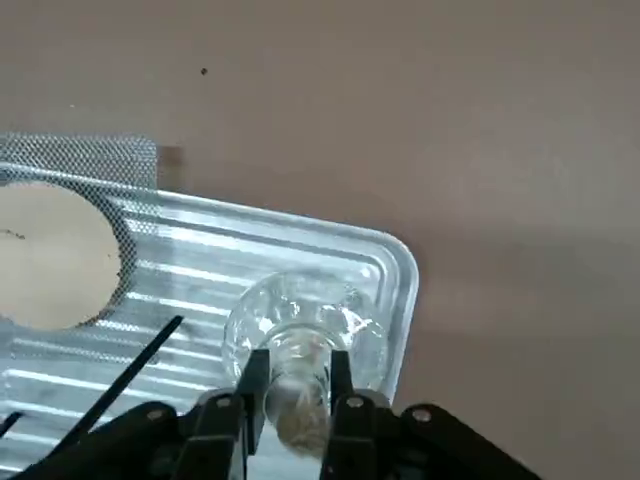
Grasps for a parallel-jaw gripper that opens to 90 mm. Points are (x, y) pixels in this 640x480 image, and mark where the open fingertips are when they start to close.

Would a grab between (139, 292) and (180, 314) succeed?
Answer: No

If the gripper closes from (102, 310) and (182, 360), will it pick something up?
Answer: No

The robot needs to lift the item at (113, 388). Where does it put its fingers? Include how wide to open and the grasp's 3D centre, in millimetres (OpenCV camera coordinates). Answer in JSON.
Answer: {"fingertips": [[104, 358], [158, 387]], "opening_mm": 29, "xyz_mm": [-90, 60, 182]}

